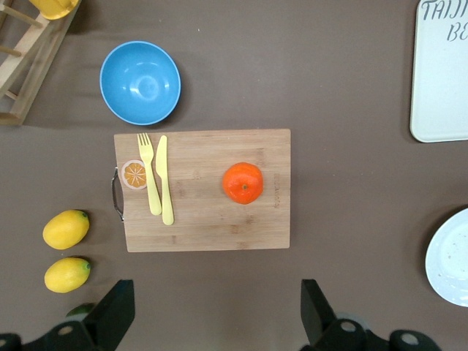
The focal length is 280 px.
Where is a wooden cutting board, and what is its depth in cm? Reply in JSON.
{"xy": [210, 222], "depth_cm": 56.2}
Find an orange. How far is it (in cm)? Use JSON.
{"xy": [243, 180], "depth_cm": 48.6}
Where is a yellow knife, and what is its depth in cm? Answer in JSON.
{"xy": [161, 153], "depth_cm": 53.1}
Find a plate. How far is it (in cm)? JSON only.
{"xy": [447, 250], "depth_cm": 57.8}
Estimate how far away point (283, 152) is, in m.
0.53
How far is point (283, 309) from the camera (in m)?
0.61
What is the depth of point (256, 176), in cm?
49.3
